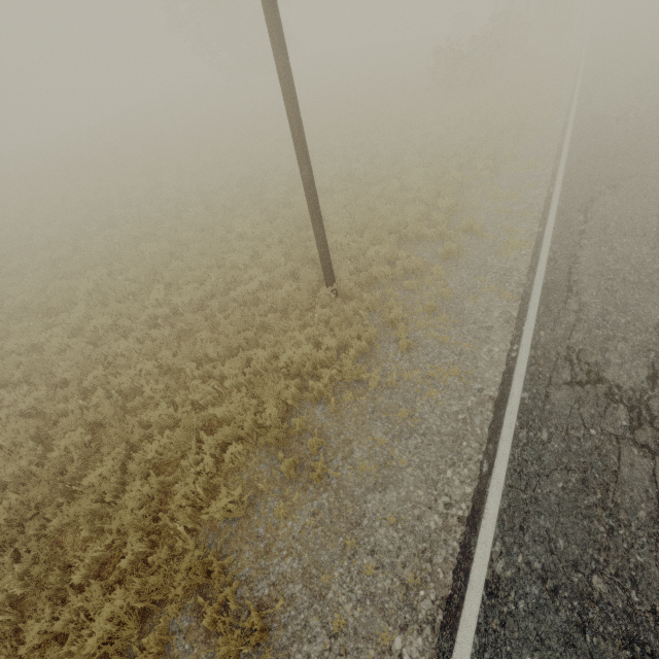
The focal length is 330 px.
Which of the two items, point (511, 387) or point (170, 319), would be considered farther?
point (170, 319)

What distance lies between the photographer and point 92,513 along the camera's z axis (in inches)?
222

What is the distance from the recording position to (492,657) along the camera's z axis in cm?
363

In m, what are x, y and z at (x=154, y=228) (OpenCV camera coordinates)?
(-7.38, -4.29, 13.93)

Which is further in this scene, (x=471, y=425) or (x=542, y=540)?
(x=471, y=425)

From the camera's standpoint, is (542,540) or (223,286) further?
(223,286)

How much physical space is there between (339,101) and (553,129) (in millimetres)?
16090

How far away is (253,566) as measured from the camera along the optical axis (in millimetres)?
4758

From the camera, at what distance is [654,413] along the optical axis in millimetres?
5094

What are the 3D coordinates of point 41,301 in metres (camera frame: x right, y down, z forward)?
(-9.66, -0.95, 11.05)

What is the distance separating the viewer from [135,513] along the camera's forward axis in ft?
17.8

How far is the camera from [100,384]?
7887mm

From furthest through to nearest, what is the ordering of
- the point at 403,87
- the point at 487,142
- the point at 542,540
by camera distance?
1. the point at 403,87
2. the point at 487,142
3. the point at 542,540

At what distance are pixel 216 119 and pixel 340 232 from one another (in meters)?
23.3

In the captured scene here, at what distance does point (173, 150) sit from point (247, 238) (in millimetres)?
16292

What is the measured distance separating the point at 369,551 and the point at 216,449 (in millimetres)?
3245

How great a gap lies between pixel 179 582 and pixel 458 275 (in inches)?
328

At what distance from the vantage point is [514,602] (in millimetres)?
3902

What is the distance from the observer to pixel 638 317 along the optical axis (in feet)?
21.0

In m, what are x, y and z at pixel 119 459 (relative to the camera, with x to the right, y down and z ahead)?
(-3.99, 2.48, 6.28)

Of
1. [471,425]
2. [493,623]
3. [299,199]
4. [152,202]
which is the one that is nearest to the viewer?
[493,623]
